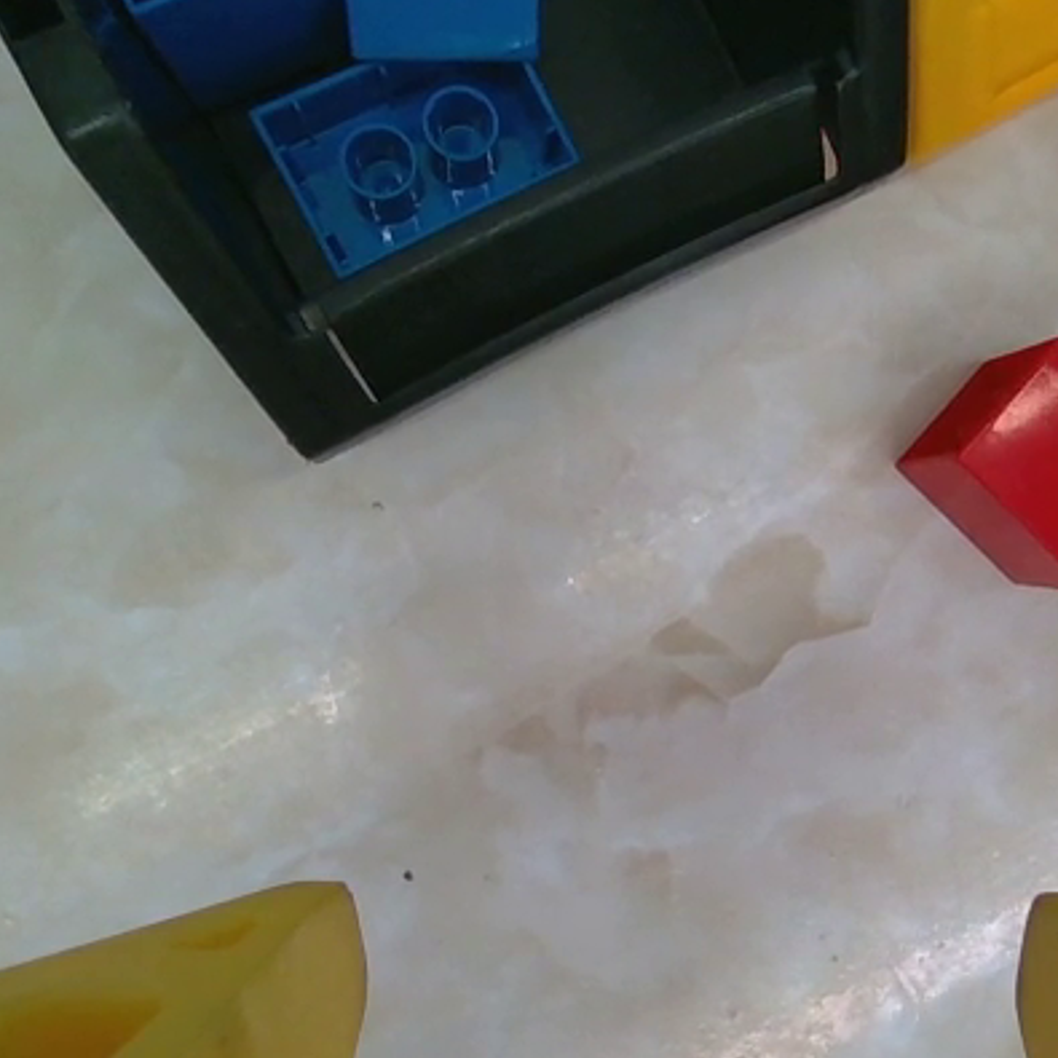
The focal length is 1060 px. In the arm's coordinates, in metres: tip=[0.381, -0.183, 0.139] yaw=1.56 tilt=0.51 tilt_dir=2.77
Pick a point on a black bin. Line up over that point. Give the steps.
Black bin: at (598, 239)
Spot straight below the gripper: (571, 736)
Offset right in the image ≈ -0.001 m
Offset up in the image ≈ 0.089 m
Image right, in the arm's axes = (cos(yaw), sin(yaw)) = (cos(1.56), sin(1.56)) = (0.011, 1.000)
Image up, in the arm's axes = (-sin(yaw), cos(yaw)) = (-1.000, 0.011)
Move = offset right × image right + offset up × image up = -0.001 × (0.011, 1.000) + 0.089 × (-1.000, 0.011) = (-0.089, 0.000) m
New position = tip + move = (0.381, -0.183) + (-0.089, 0.000) = (0.292, -0.183) m
Length of the move = √((-0.089)² + 0.000²) = 0.089 m
Lined up before moving (within 0.02 m)? 0.089 ≥ 0.02, so no
